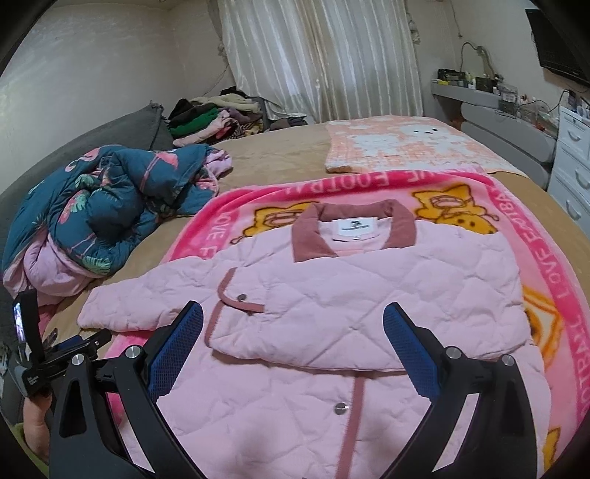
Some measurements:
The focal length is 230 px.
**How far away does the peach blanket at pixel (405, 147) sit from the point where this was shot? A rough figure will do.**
The peach blanket at pixel (405, 147) sits about 77 centimetres away.

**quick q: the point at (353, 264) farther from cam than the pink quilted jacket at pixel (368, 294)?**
yes

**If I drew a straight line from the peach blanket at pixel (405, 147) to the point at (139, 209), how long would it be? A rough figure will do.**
Around 104 centimetres.

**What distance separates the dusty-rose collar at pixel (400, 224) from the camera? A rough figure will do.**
Somewhere near 36 centimetres.

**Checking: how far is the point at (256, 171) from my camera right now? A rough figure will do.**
The depth is 89 centimetres.

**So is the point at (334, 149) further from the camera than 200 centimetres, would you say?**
no

